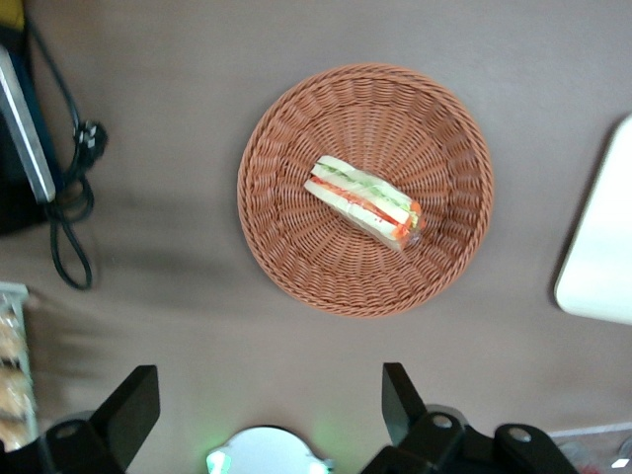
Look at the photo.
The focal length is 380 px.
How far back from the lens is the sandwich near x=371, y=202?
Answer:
389 millimetres
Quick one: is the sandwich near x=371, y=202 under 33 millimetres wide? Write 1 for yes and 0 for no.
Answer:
0
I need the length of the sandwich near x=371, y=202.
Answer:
157 millimetres
